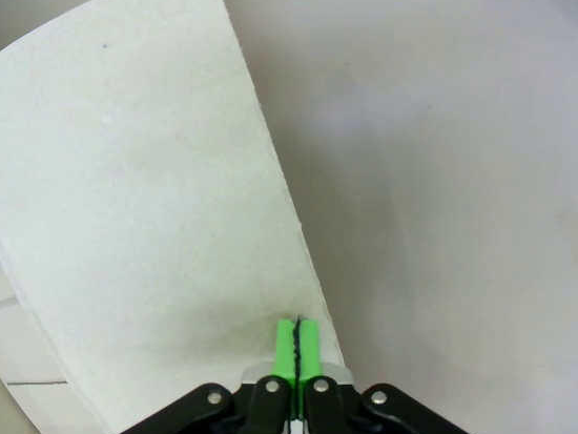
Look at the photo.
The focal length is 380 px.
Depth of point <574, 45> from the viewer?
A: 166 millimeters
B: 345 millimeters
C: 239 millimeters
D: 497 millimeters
A
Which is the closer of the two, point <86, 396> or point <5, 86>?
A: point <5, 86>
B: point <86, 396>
A
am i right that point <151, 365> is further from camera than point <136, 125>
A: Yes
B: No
A
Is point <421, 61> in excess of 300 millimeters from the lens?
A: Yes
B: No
B
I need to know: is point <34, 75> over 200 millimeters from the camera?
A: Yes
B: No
B
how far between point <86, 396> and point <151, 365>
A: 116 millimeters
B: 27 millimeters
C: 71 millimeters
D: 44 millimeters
D
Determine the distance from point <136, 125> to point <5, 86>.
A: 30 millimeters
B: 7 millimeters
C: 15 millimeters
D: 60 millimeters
D
